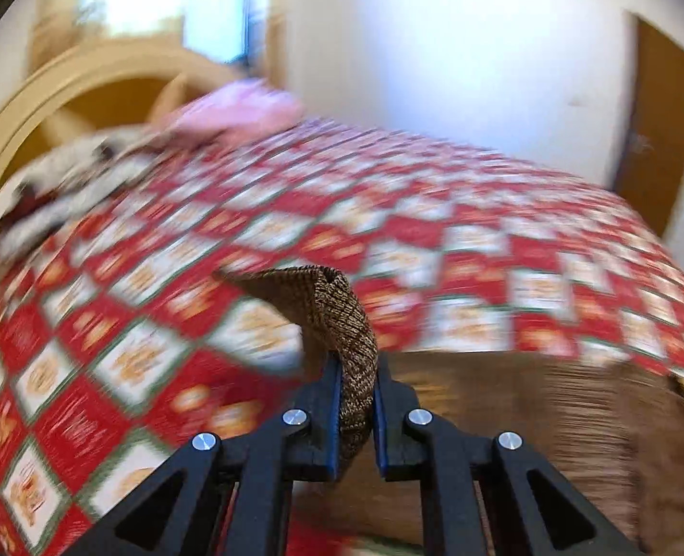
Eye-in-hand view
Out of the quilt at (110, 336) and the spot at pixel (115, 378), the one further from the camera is the quilt at (110, 336).
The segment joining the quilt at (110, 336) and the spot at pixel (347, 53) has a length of 85.9 inches.
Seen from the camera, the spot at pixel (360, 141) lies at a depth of 37.6 inches.
